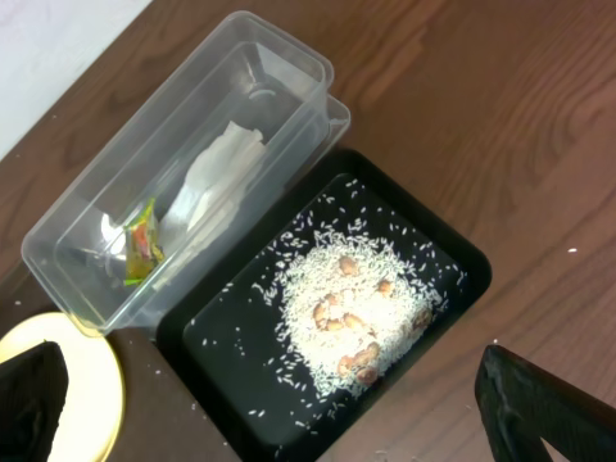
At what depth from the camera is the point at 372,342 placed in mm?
393

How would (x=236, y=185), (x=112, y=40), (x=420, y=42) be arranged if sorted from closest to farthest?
1. (x=236, y=185)
2. (x=420, y=42)
3. (x=112, y=40)

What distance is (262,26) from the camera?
0.390 meters

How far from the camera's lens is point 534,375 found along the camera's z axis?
0.268 feet

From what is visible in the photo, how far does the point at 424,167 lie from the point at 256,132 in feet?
0.587

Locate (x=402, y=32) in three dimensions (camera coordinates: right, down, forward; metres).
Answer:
(0.105, -0.225, 0.481)

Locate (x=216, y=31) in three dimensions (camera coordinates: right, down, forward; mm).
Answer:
(-91, -198, 403)

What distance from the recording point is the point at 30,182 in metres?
0.507

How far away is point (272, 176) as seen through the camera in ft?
1.317

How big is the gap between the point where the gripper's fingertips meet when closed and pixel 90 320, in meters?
0.309

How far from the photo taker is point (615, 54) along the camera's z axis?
17.20 inches

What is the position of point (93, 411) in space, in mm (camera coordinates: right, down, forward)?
(-226, 190, 415)

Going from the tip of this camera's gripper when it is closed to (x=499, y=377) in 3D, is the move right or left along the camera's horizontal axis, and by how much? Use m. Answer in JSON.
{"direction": "right", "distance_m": 0.050}

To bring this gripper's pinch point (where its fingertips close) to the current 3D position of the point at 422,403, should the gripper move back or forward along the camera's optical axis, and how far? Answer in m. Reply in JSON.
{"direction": "forward", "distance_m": 0.283}

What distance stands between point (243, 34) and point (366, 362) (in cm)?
34.2

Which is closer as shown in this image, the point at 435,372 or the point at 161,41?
the point at 435,372

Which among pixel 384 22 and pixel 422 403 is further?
pixel 384 22

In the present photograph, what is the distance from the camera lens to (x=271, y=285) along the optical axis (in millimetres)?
423

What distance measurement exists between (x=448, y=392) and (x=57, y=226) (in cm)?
39.5

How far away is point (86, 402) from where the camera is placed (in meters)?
0.418

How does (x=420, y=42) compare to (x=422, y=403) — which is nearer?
(x=422, y=403)

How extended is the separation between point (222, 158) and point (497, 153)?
278mm

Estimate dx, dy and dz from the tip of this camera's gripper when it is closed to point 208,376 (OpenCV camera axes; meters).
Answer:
(-0.090, 0.111, 0.314)

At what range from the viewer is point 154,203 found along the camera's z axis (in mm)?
446

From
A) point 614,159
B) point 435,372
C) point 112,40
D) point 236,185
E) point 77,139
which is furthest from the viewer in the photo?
point 112,40

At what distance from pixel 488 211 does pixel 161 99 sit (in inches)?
13.20

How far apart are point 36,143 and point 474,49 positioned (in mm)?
550
